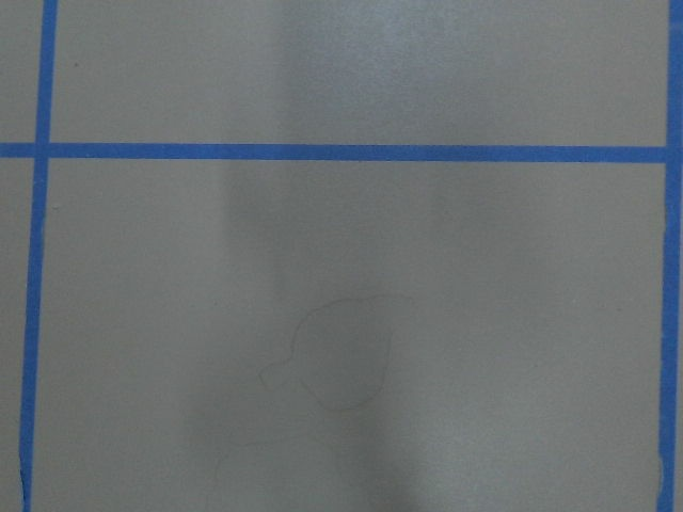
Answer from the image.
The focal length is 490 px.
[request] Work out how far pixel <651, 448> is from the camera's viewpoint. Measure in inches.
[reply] Roughly 11.7 inches.
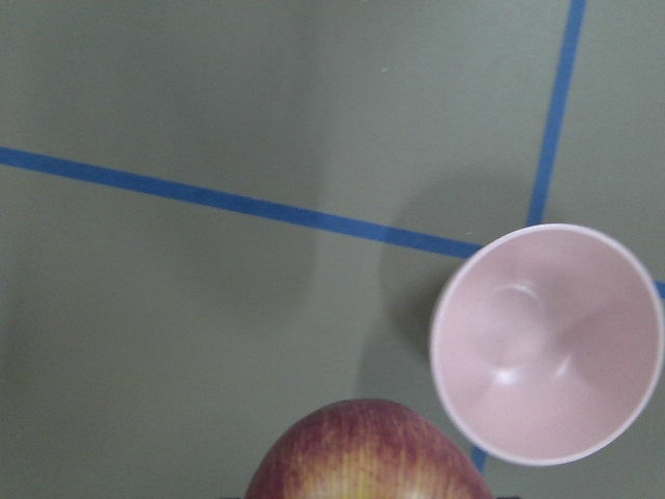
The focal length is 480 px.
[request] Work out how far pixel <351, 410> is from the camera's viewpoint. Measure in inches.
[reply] Roughly 5.3 inches.
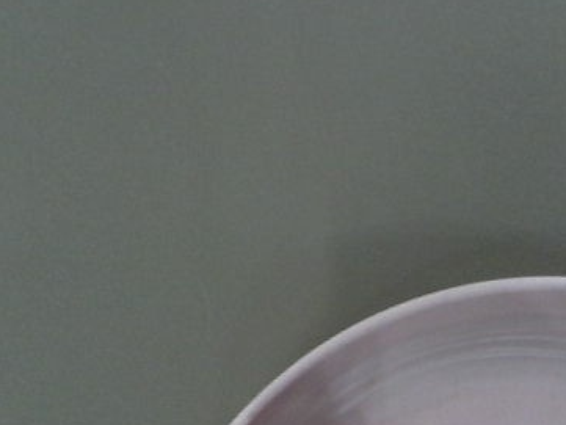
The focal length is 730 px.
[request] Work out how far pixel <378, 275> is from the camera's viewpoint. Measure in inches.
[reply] Roughly 7.8 inches.
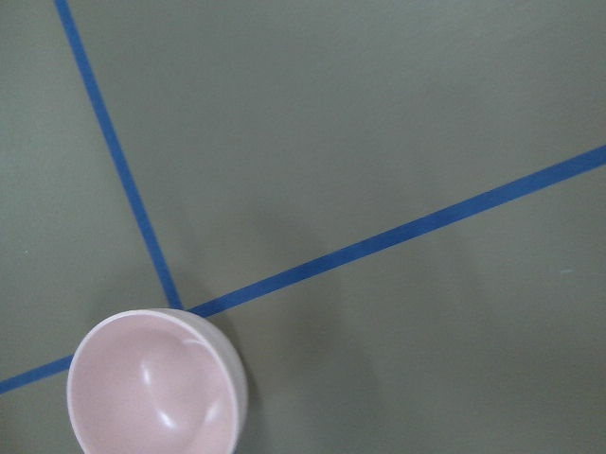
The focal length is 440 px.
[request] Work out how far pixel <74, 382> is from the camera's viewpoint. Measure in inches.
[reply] Roughly 11.2 inches.
